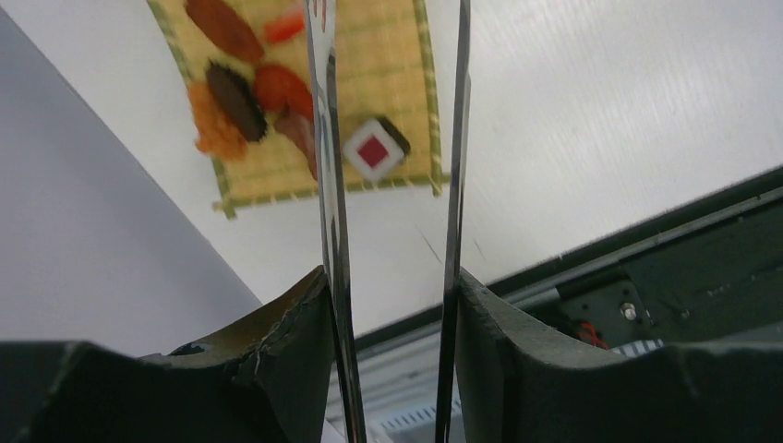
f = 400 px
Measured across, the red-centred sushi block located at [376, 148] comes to 4.7 cm.
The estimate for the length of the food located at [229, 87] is 7.1 cm.
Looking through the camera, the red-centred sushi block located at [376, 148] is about 32.0 cm away.
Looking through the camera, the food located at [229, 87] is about 31.1 cm away.
